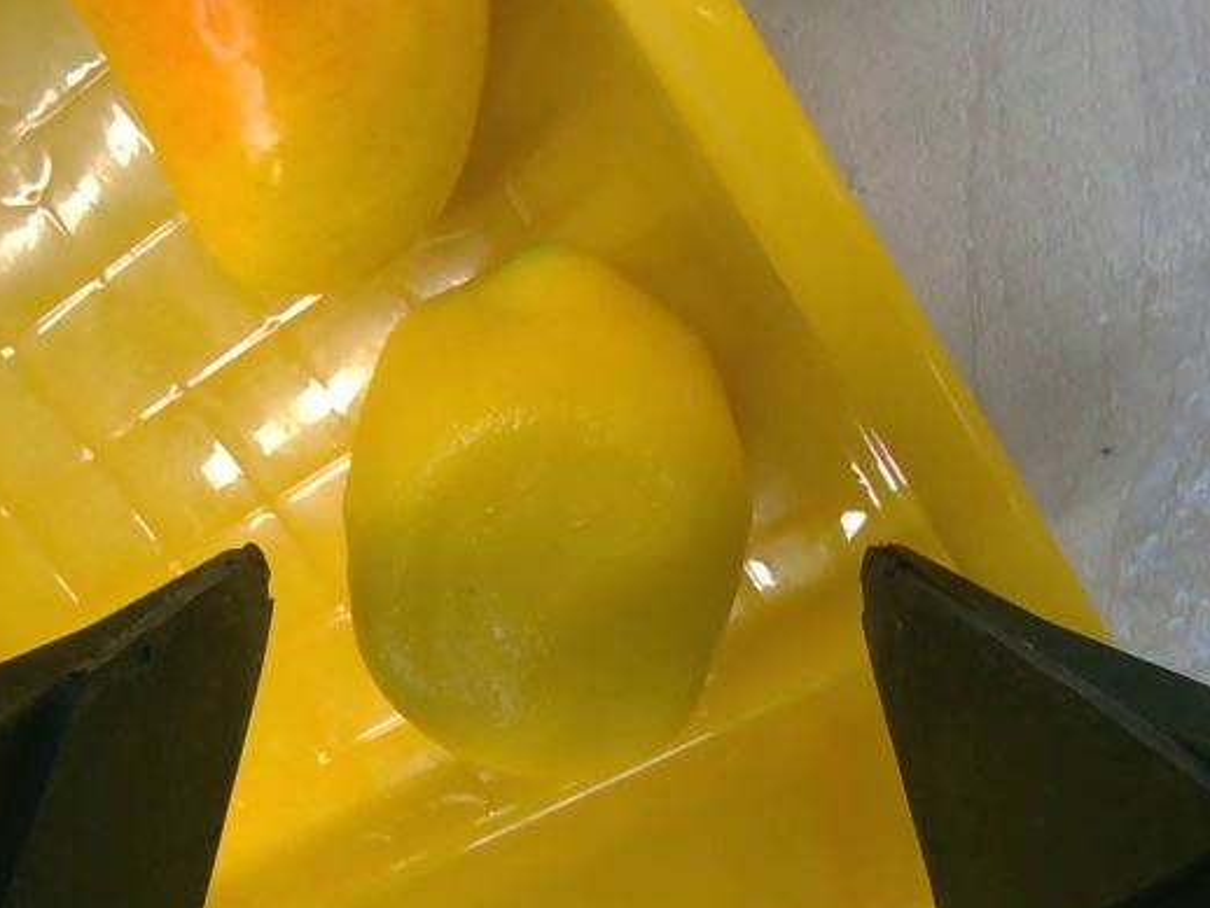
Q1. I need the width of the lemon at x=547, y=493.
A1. About 56 mm.

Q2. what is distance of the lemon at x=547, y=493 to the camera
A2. About 132 mm.

